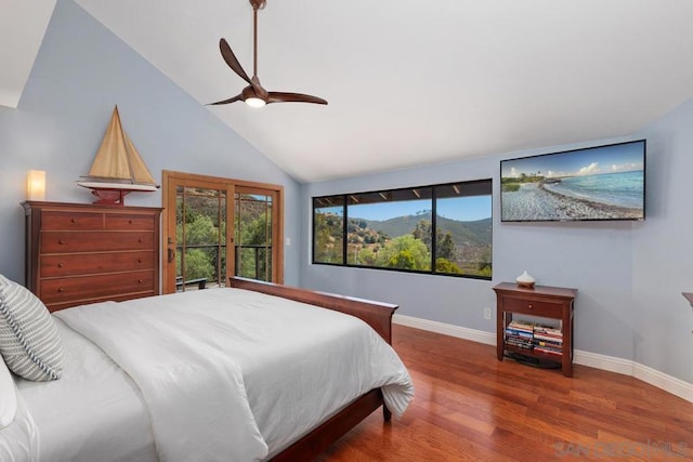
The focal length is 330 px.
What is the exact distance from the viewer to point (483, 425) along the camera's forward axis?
2105 millimetres

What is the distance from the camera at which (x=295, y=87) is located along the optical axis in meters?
3.31

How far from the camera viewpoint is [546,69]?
7.91 feet

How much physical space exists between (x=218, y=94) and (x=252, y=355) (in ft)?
10.9

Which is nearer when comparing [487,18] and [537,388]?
[487,18]

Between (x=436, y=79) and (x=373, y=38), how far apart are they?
623mm

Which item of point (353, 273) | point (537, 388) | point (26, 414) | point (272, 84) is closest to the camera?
point (26, 414)

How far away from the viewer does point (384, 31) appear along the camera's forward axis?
97.0 inches

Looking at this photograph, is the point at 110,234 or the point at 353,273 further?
the point at 353,273

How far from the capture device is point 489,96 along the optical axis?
9.16ft

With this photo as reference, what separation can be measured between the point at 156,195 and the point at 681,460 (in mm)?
4683

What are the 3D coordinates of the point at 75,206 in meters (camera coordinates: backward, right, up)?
(-2.81, -2.29, 0.21)

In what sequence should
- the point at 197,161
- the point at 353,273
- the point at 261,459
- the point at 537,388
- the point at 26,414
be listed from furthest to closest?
the point at 353,273 > the point at 197,161 > the point at 537,388 > the point at 261,459 > the point at 26,414

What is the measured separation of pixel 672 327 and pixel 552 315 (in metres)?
0.79

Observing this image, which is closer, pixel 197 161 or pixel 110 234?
pixel 110 234

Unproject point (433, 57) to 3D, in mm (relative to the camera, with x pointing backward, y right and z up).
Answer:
(-2564, 671, 1333)

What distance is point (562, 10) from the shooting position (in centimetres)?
199

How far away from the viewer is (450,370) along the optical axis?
9.61ft

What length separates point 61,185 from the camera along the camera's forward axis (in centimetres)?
315

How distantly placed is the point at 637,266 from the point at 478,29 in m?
2.35

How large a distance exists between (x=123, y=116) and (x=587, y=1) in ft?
13.3

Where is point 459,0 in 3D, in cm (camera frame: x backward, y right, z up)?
(-210, 71, 145)

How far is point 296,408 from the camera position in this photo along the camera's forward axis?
149cm
